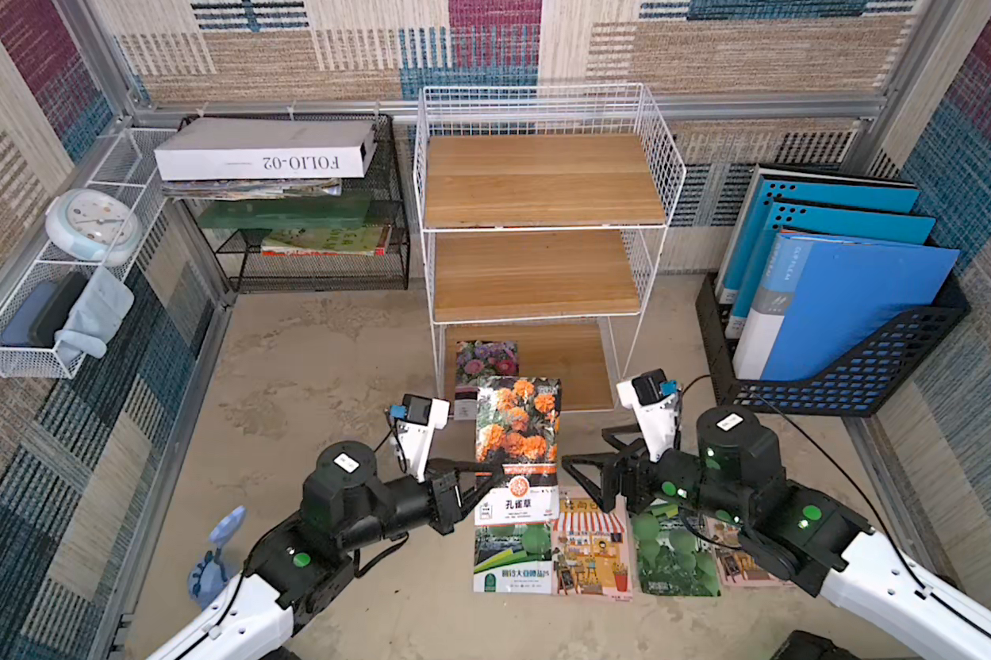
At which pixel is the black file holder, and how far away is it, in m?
(860, 377), 0.940 m
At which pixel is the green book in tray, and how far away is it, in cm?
(348, 212), 103.3 cm
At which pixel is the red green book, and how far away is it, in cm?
(354, 240), 102.8 cm
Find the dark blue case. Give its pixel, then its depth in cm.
(44, 309), 66.2 cm
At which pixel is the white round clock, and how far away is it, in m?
(94, 226), 0.765 m
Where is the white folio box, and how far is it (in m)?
(193, 147), 0.841 m
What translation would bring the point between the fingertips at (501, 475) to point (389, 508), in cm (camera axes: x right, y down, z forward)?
-11.8, 1.7, -8.1
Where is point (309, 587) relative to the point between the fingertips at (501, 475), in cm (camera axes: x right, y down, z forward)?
-17.8, 6.6, -16.1
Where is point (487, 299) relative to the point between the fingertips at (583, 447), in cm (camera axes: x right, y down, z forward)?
-11.7, -19.0, 13.5
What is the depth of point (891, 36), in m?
0.90
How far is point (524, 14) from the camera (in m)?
0.86
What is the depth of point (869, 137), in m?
0.99
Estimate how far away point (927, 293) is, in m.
0.88
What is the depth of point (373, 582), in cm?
86.1
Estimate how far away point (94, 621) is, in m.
0.86
